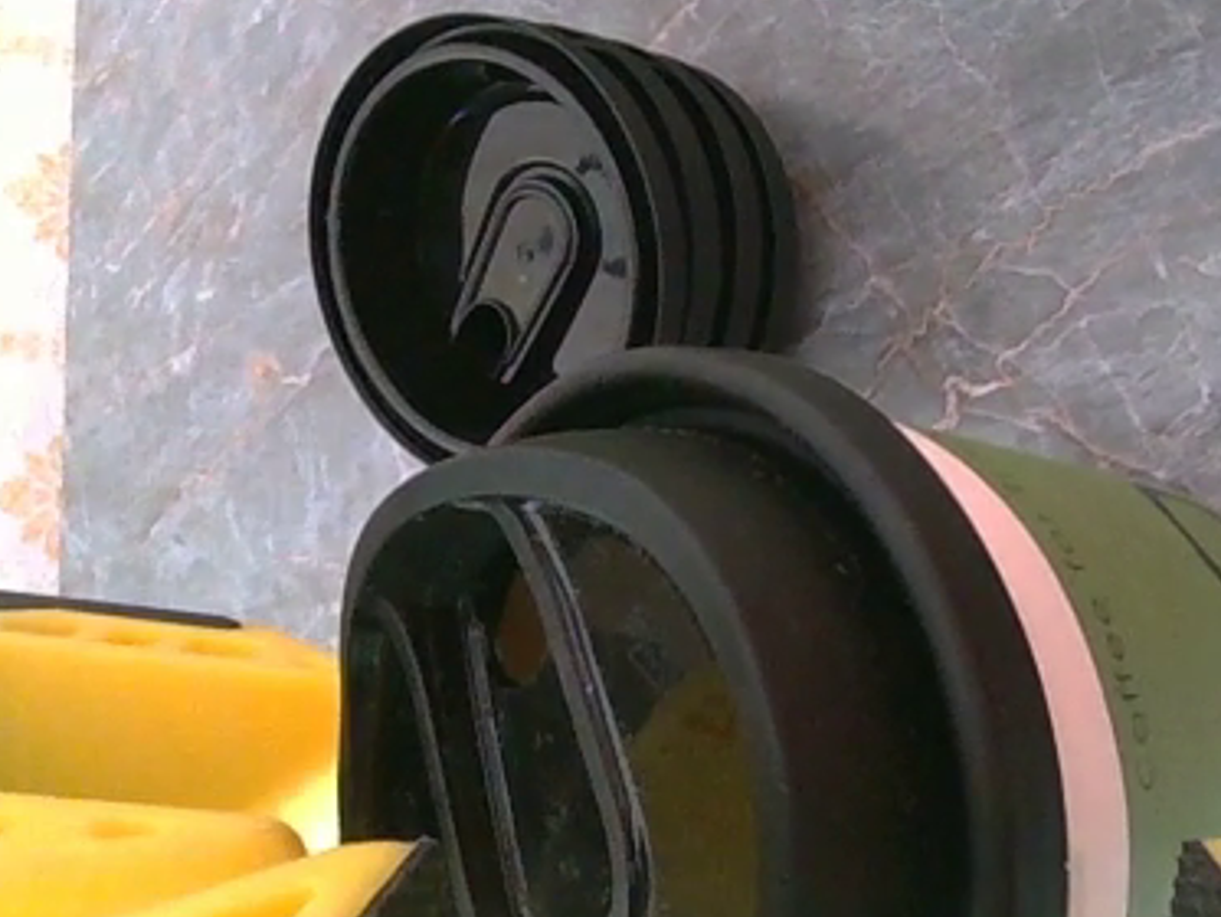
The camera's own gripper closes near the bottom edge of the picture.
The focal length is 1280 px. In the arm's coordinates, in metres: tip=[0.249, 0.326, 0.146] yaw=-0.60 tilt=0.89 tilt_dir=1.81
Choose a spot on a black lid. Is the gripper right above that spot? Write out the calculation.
Black lid: pixel (531, 198)
Where the gripper would land: (818, 896)
Gap right in the image ≈ -0.141 m
Gap up in the image ≈ 0.093 m
Image right, in the arm's axes = (cos(yaw), sin(yaw)) = (cos(-0.60), sin(-0.60)) = (0.825, -0.565)
Image up, in the arm's axes = (-sin(yaw), cos(yaw)) = (0.565, 0.825)
Move = gap right × image right + gap up × image up = -0.141 × (0.825, -0.565) + 0.093 × (0.565, 0.825) = (-0.064, 0.156) m
Goal = tip + move = (0.249, 0.326) + (-0.064, 0.156) = (0.185, 0.482) m
Length of the move = √((-0.064)² + 0.156²) = 0.169 m
Lined up (within 0.02 m)? 0.169 ≥ 0.02, so no
